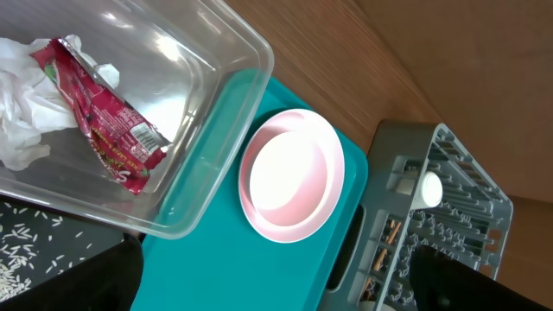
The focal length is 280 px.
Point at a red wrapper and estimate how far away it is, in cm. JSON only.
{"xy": [123, 136], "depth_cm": 26.1}
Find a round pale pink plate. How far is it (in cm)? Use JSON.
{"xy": [298, 224], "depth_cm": 40.5}
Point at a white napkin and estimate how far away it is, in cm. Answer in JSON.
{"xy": [35, 111], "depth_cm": 21.5}
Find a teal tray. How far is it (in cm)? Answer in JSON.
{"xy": [218, 270], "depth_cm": 35.8}
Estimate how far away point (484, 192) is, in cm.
67.4
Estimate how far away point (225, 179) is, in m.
0.35
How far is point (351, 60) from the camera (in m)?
0.47
